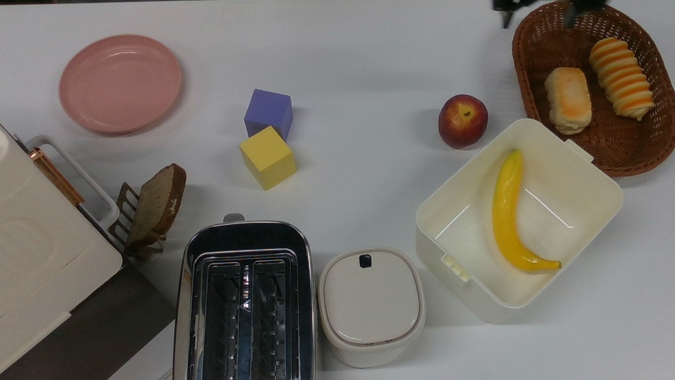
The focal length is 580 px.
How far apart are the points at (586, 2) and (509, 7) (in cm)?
10.0
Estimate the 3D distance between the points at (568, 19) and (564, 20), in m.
0.014
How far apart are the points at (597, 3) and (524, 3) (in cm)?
9.5
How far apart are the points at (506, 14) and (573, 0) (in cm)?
8.5
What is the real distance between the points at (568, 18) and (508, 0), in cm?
9.7
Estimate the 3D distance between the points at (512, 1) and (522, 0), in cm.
2.1
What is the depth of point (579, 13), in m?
0.761
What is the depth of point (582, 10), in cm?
75.4
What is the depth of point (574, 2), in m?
0.731
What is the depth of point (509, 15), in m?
0.767
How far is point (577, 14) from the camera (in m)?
0.765
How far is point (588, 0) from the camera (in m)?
0.752
